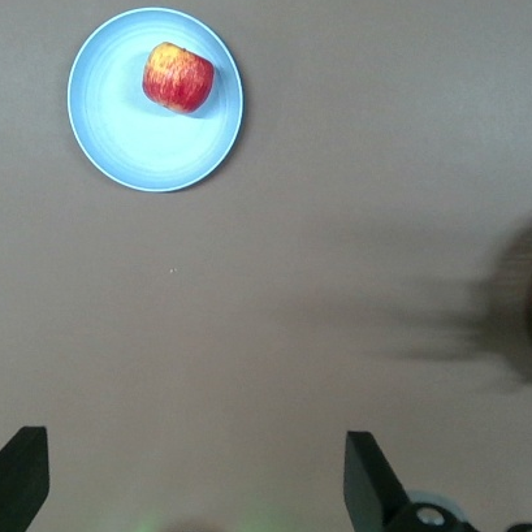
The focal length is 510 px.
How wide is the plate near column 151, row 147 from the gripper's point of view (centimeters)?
19.9 cm
